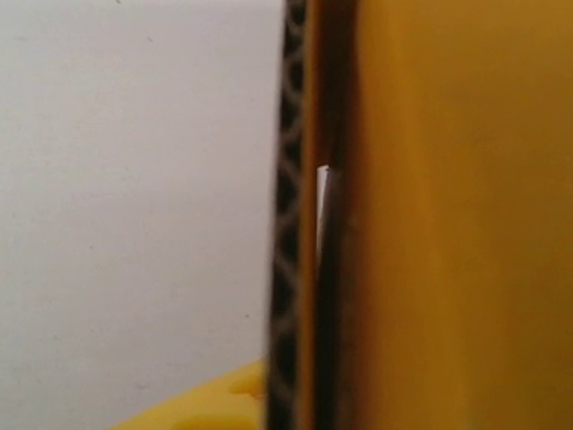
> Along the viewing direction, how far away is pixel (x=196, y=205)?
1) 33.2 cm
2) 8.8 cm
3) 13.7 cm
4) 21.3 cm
4
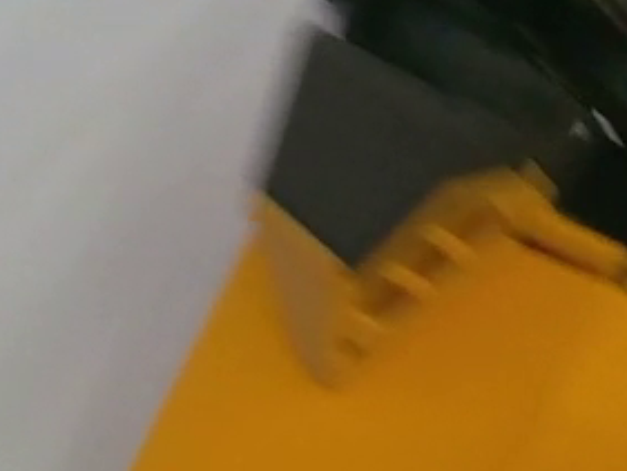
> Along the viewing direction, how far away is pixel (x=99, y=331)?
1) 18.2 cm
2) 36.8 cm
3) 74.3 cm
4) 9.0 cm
2
